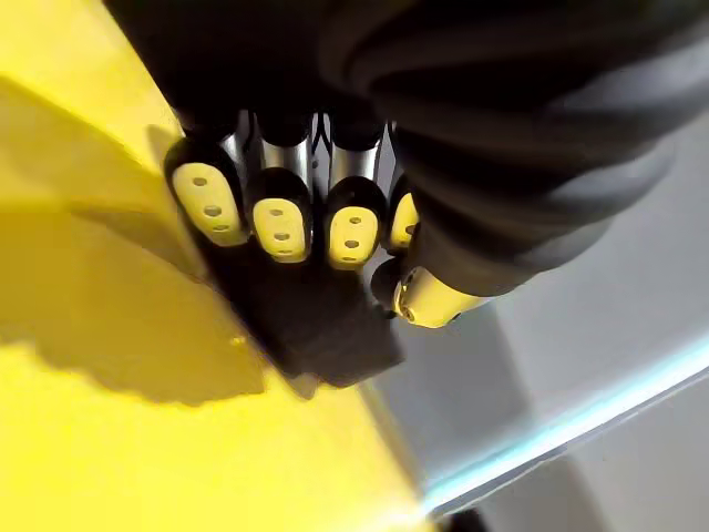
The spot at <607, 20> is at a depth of 3.9 centimetres.
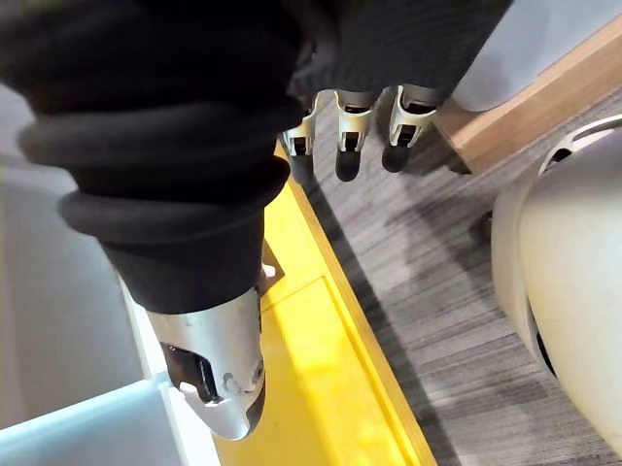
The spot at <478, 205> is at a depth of 57.3 centimetres.
